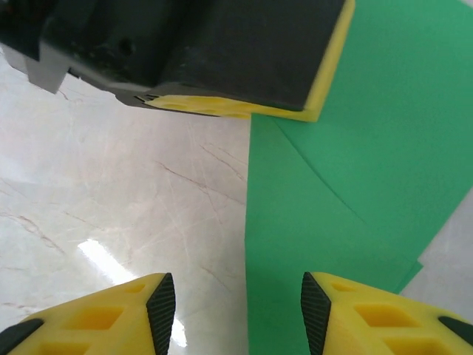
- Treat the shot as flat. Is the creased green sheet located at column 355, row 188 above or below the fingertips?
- Above.
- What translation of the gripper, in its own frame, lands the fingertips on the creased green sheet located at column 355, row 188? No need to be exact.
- Right: 51 millimeters / up: 13 millimeters / forward: 42 millimeters.
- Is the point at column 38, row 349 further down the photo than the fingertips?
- Yes.
